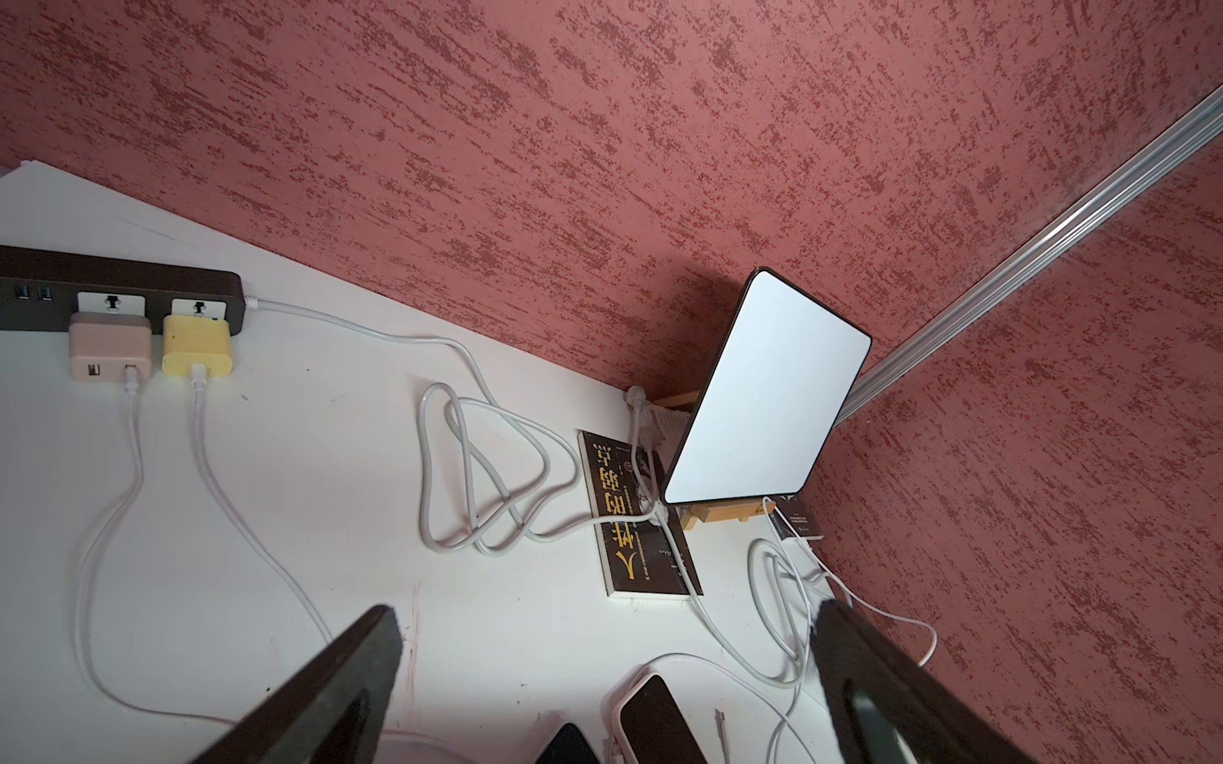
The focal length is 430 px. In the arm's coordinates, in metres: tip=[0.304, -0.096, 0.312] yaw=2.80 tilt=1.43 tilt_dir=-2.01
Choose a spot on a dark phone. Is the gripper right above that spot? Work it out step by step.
Dark phone: pixel (660, 738)
Where the gripper would land: below the image
Error right in the image ≈ 0.260 m
Error up in the image ≈ 0.084 m
Image right, in the arm's axes = (cos(yaw), sin(yaw)) = (cos(2.80), sin(2.80)) = (-0.942, 0.335)
Image up, in the arm's axes = (-sin(yaw), cos(yaw)) = (-0.335, -0.942)
Move = error right · image right + error up · image up = 0.260 · (-0.942, 0.335) + 0.084 · (-0.335, -0.942) = (-0.273, 0.008) m
New position = tip + move = (0.304, -0.096) + (-0.273, 0.008) = (0.031, -0.088) m
Distance to move = √((-0.273)² + 0.008²) = 0.273 m
Lined up (within 0.02 m)? 0.273 ≥ 0.02, so no
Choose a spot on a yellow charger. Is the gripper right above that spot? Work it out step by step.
Yellow charger: pixel (197, 338)
Where the gripper would land: below the image
Error right in the image ≈ -0.227 m
Error up in the image ≈ 0.260 m
Image right, in the arm's axes = (cos(yaw), sin(yaw)) = (cos(2.80), sin(2.80)) = (-0.942, 0.335)
Image up, in the arm's axes = (-sin(yaw), cos(yaw)) = (-0.335, -0.942)
Move = error right · image right + error up · image up = -0.227 · (-0.942, 0.335) + 0.260 · (-0.335, -0.942) = (0.127, -0.321) m
New position = tip + move = (0.304, -0.096) + (0.127, -0.321) = (0.431, -0.417) m
Distance to move = √(0.127² + (-0.321)²) = 0.345 m
Lined up (within 0.02 m)? 0.345 ≥ 0.02, so no
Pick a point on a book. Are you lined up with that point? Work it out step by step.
Book: pixel (634, 550)
Where the gripper would land: below the image
Error right in the image ≈ 0.239 m
Error up in the image ≈ 0.254 m
Image right, in the arm's axes = (cos(yaw), sin(yaw)) = (cos(2.80), sin(2.80)) = (-0.942, 0.335)
Image up, in the arm's axes = (-sin(yaw), cos(yaw)) = (-0.335, -0.942)
Move = error right · image right + error up · image up = 0.239 · (-0.942, 0.335) + 0.254 · (-0.335, -0.942) = (-0.310, -0.159) m
New position = tip + move = (0.304, -0.096) + (-0.310, -0.159) = (-0.006, -0.255) m
Distance to move = √((-0.310)² + (-0.159)²) = 0.348 m
Lined up (within 0.02 m)? 0.348 ≥ 0.02, so no
